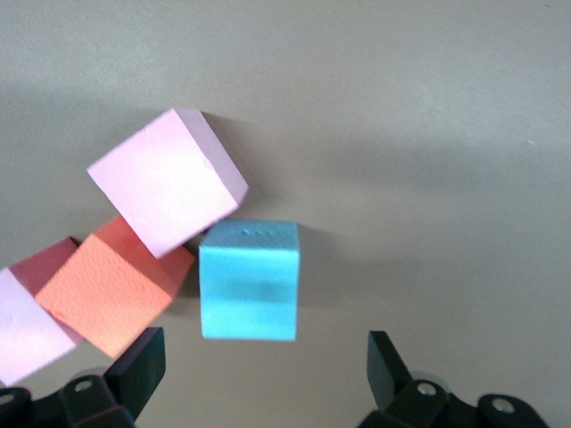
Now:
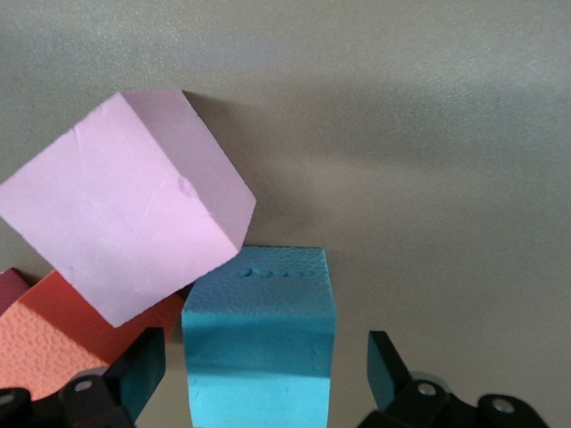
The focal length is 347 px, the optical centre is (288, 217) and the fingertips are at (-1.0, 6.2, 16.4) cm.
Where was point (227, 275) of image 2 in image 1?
[228, 233]
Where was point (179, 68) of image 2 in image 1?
[199, 97]
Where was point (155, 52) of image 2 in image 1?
[184, 87]
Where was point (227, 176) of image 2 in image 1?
[230, 166]
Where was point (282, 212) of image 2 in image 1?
[265, 194]
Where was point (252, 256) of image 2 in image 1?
[244, 224]
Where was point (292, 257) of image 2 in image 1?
[272, 225]
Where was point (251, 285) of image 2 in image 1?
[243, 237]
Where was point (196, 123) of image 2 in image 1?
[209, 131]
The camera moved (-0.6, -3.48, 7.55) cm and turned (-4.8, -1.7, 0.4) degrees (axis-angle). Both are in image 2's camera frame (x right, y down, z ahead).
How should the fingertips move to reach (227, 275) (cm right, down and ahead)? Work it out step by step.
Same point in image 1: (228, 233)
Lens distortion: small
With the camera's turn undone = (228, 233) rotated by (4.8, 1.7, -0.4) degrees = (239, 204)
Disparity in y = 204 - 275 = -71 px
Pixels from centre = 204 - 217 = -13 px
Depth = (focal length * move down - pixels from centre * move ahead) / disparity = (347 * (-3.48) - (-13) * 7.55) / (-71) = (-1207.56 - (-98.15)) / (-71) = -1109.41 / (-71) = 15.6 cm
Right of the camera = (x - centre x) * depth / focal length = (227 - 288) * 15.6 / 347 = -2.7 cm
Down from the camera = (y - centre y) * depth / focal length = (275 - 217) * 15.6 / 347 = 2.6 cm
From the fingertips = (right, down, depth) - fingertips = (-2.7, 2.6, 15.6) - (-1.0, 6.2, 16.4) = (-1.7, -3.6, -0.8) cm
Would closing now pinch that exact spot? no
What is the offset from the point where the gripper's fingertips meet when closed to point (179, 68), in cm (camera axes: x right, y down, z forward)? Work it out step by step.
Same point in image 1: (199, 97)
Lens distortion: small
With the camera's turn undone = (199, 97) rotated by (4.8, 1.7, -0.4) degrees = (206, 65)
Disparity in x = 206 - 179 = 27 px
Pixels from centre = 206 - 288 = -82 px
Depth = (focal length * move right - pixels from centre * move ahead) / disparity = (347 * (-0.6) - (-82) * 7.55) / 27 = (-208.2 - (-619.1)) / 27 = 410.9 / 27 = 15.2 cm
Right of the camera = (x - centre x) * depth / focal length = (179 - 288) * 15.2 / 347 = -4.8 cm
Down from the camera = (y - centre y) * depth / focal length = (68 - 217) * 15.2 / 347 = -6.5 cm
From the fingertips = (right, down, depth) - fingertips = (-4.8, -6.5, 15.2) - (-1.0, 6.2, 16.4) = (-3.8, -12.7, -1.2) cm
Would closing now pinch that exact spot? no
